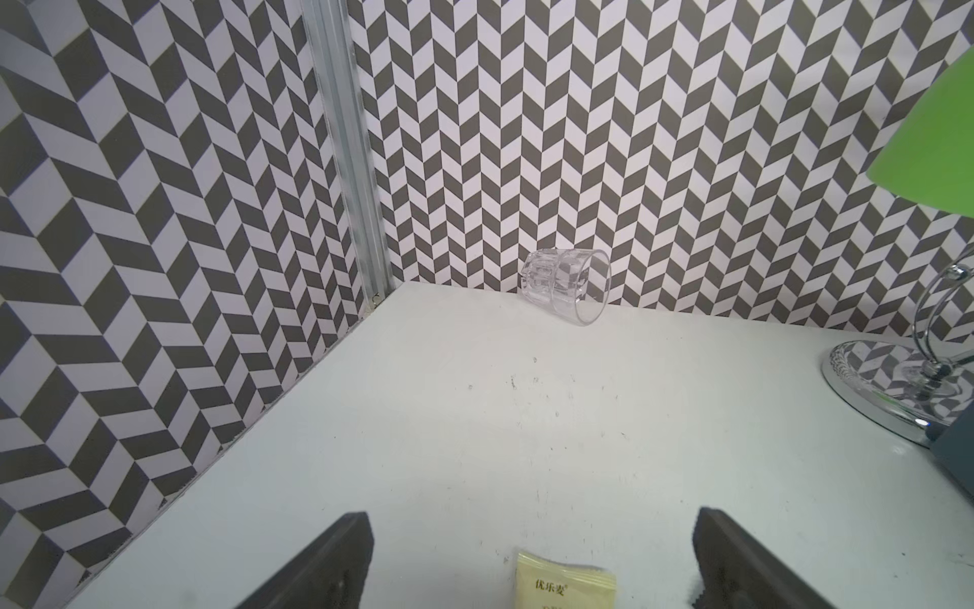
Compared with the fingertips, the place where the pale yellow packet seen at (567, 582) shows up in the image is lower.
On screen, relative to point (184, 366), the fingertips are lower.
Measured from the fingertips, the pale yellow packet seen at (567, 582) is 148 millimeters away.
